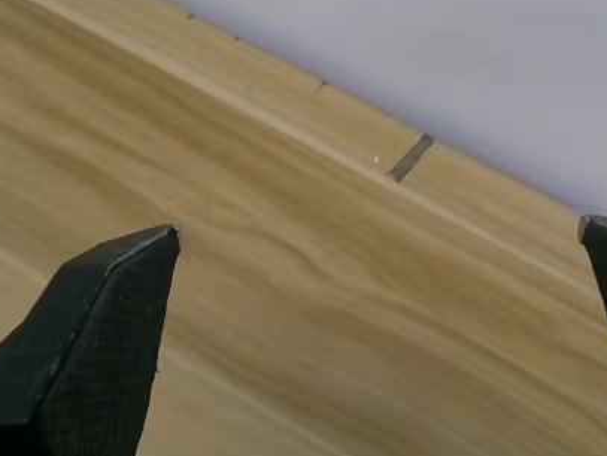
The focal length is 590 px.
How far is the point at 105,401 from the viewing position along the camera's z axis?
7.3cm

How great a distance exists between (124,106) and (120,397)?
0.262m

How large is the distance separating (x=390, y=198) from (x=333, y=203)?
34mm

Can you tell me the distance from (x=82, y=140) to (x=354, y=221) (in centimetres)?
14.4

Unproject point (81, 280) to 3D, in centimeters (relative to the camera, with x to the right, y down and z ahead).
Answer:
(-2.8, 0.7, 7.6)

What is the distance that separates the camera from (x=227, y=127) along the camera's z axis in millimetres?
321

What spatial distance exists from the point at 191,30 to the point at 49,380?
33.0cm

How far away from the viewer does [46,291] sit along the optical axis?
7.5cm

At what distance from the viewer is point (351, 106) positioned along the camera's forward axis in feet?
1.167

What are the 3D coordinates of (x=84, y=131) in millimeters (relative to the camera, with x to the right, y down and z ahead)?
(-111, -49, 298)

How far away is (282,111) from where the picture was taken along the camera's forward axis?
339mm

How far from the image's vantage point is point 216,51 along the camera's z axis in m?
0.353

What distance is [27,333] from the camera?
0.068 meters

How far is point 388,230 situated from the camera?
0.308m

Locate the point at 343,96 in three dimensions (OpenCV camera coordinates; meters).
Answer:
(0.026, -0.082, 0.360)

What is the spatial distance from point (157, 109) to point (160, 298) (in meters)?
0.242

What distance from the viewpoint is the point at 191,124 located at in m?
0.316

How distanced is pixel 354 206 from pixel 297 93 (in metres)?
0.086
